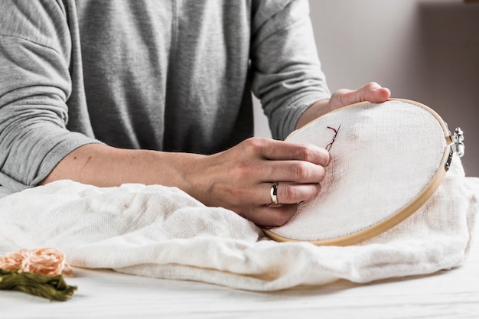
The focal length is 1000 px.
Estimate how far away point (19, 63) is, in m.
1.209
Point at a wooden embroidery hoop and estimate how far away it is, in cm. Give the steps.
Pixel: (408, 207)
Edges: (278, 241), (461, 132)
Apparent span = sqrt((461 - 278)^2 + (241 - 132)^2) = 213 px
Physical span: about 18.8 cm
Depth = focal length * physical span / apparent span = 1000 * 18.8 / 213 = 88.3 cm
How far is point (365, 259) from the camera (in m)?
0.817
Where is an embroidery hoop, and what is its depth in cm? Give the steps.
Pixel: (382, 216)
Edges: (278, 241), (439, 117)
Apparent span = sqrt((439 - 278)^2 + (241 - 117)^2) = 203 px
Physical span: about 18.9 cm
Depth = focal length * physical span / apparent span = 1000 * 18.9 / 203 = 93.1 cm
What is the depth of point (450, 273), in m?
0.854
